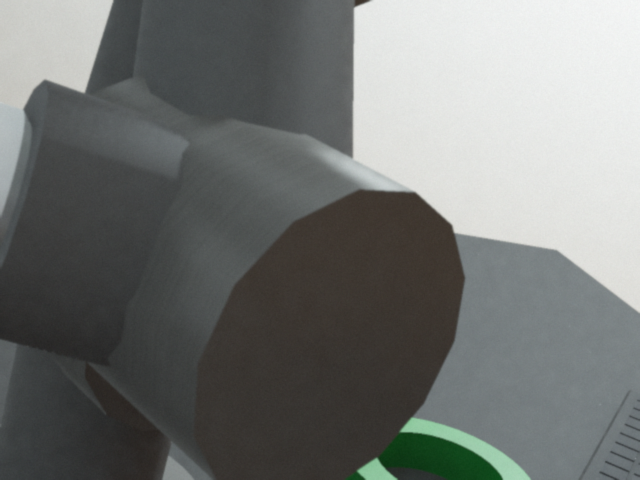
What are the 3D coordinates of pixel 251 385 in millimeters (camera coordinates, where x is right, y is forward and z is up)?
(-18, 293, -37)

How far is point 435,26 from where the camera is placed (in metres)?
3.291

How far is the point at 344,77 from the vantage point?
0.367 metres

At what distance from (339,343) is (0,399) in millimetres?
375

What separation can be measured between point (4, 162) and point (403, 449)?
0.429 m

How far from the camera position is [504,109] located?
327.0 centimetres

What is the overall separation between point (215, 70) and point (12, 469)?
0.716 ft

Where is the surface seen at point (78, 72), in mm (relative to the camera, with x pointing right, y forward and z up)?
(-785, 3717, 545)

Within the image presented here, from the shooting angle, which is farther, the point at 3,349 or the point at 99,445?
the point at 3,349

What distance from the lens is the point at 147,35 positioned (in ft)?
1.206

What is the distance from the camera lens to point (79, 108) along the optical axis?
0.305 metres

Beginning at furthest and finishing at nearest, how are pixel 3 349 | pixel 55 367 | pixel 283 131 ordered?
pixel 3 349, pixel 55 367, pixel 283 131

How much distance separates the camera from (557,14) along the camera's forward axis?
3.169 metres

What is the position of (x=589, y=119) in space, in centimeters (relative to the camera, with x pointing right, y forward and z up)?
(75.3, 319.5, 33.7)

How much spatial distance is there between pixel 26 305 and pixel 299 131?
9.4 cm

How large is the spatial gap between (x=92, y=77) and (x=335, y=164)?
0.553ft

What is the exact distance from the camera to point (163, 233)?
29.7 centimetres

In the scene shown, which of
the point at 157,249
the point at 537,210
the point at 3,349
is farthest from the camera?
the point at 537,210

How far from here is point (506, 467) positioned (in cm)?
66.2

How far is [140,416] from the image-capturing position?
44.0 centimetres

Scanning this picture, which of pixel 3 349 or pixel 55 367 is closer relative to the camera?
pixel 55 367

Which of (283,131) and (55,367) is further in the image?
(55,367)

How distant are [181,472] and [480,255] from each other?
678 mm
